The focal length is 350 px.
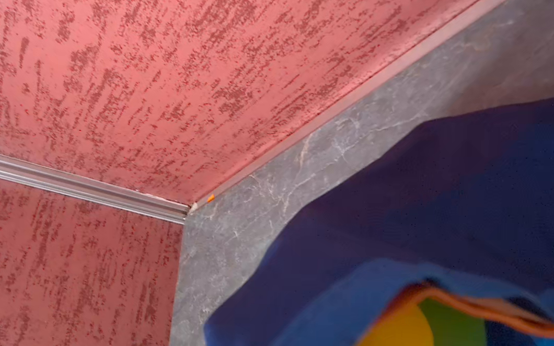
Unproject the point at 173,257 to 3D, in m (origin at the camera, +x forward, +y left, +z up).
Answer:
(0.840, 0.251, -0.187)

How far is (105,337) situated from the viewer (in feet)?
2.30

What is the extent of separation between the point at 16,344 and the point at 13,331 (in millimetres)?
21

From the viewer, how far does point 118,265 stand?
0.76 meters

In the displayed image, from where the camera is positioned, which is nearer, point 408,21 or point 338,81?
point 408,21

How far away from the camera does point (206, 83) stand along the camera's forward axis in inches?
18.70

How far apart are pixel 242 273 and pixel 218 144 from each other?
20.8 centimetres

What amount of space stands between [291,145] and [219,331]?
0.47 meters

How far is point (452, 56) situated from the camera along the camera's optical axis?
0.37m

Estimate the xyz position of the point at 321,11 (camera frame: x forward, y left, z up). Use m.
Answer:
(0.378, -0.047, 0.165)

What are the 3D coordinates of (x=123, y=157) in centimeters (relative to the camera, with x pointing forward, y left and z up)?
(65.9, 30.0, 2.9)

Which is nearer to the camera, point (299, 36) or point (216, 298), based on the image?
point (299, 36)

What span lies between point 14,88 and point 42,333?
42.8 cm

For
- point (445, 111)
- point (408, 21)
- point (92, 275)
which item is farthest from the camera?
point (92, 275)

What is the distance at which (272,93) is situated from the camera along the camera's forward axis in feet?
1.64

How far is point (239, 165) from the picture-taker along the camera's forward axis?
2.276 feet

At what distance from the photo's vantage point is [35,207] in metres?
0.69

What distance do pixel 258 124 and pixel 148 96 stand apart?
0.578 feet

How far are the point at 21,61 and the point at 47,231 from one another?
38.7 cm

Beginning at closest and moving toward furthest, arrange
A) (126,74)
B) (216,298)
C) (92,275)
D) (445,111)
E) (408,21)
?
(445,111) → (408,21) → (126,74) → (216,298) → (92,275)

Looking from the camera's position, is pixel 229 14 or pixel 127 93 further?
pixel 127 93

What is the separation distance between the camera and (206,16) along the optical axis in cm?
37.5

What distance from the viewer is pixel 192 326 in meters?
0.66
